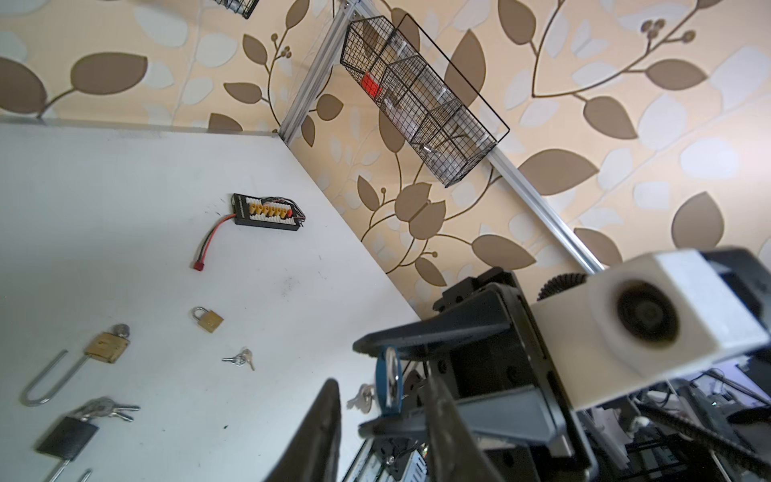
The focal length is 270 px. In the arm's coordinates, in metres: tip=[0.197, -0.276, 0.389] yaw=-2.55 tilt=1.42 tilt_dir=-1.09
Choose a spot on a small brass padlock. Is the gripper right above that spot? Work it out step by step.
Small brass padlock: pixel (210, 320)
Where the gripper would land: below the image
Error right in the image ≈ -0.055 m
Error up in the image ≈ 0.218 m
Image right, in the arm's axes = (cos(yaw), sin(yaw)) = (cos(-2.55), sin(-2.55)) = (-0.830, -0.558)
Image up, in the arm's axes = (-sin(yaw), cos(yaw)) = (0.558, -0.830)
Move = error right · image right + error up · image up = -0.055 · (-0.830, -0.558) + 0.218 · (0.558, -0.830) = (0.167, -0.150) m
Target = tip + move = (0.197, -0.276) + (0.167, -0.150) = (0.364, -0.426) m
Distance to move = √(0.167² + (-0.150)²) = 0.224 m
Lined up (within 0.02 m)? 0.224 ≥ 0.02, so no
